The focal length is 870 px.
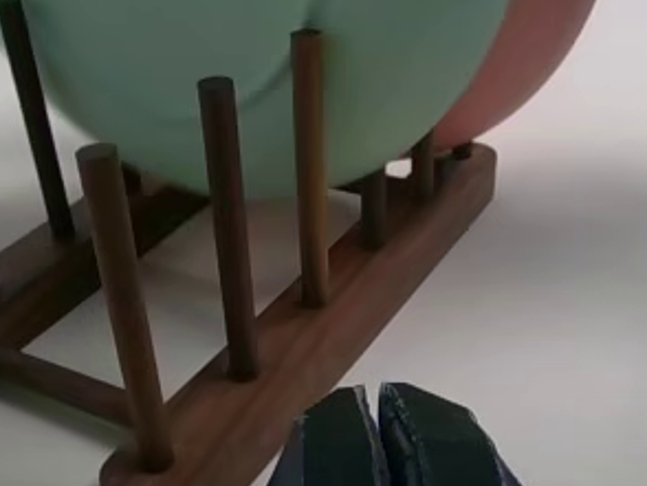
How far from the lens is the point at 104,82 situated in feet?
0.865

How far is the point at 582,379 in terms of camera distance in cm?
24.4

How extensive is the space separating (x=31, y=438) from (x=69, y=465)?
0.016 m

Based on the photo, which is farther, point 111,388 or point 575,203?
point 575,203

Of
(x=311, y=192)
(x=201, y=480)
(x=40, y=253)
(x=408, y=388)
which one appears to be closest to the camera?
(x=408, y=388)

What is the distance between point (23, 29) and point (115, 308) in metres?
0.125

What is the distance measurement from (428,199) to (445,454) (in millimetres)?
231

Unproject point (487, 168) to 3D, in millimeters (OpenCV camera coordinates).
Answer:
(60, -27, 332)

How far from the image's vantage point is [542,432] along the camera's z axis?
0.226 meters

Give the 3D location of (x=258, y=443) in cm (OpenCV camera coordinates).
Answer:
(-1.6, 4.9, 21.2)

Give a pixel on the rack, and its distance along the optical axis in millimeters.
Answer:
(141, 469), 192 millimeters

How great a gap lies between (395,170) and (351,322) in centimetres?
12.1

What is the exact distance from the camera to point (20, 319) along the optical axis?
0.263 m

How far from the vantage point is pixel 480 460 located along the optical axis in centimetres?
7.7

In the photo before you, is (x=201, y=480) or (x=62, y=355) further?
(x=62, y=355)

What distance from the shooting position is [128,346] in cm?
17.5

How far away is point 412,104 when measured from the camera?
0.236m

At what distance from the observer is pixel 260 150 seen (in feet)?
0.810
